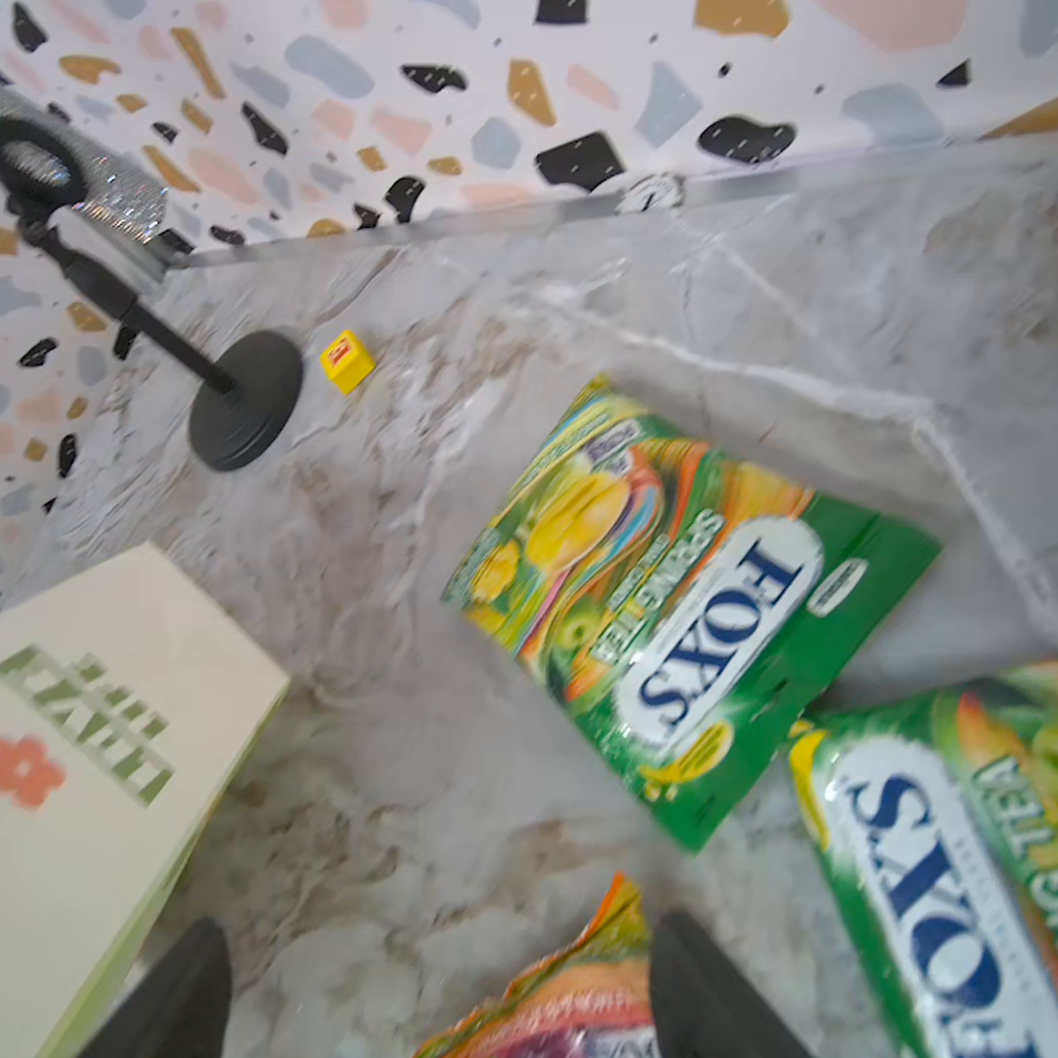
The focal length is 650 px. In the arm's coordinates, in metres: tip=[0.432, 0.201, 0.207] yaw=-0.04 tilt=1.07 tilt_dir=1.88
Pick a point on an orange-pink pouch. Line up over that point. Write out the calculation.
Orange-pink pouch: at (542, 1056)
Spot straight below the gripper: (705, 952)
Error right in the image ≈ -0.051 m
Error up in the image ≈ -0.028 m
Image right, in the arm's axes = (cos(yaw), sin(yaw)) = (cos(-0.04), sin(-0.04)) = (0.999, -0.040)
Image up, in the arm's axes = (-sin(yaw), cos(yaw)) = (0.040, 0.999)
Move = error right * image right + error up * image up = -0.051 * (0.999, -0.040) + (-0.028) * (0.040, 0.999) = (-0.052, -0.026) m
Goal = tip + move = (0.432, 0.201) + (-0.052, -0.026) = (0.380, 0.175) m
Length of the move = sqrt((-0.052)^2 + (-0.026)^2) = 0.058 m
Lined up before moving (within 0.02 m)? 0.058 >= 0.02, so no
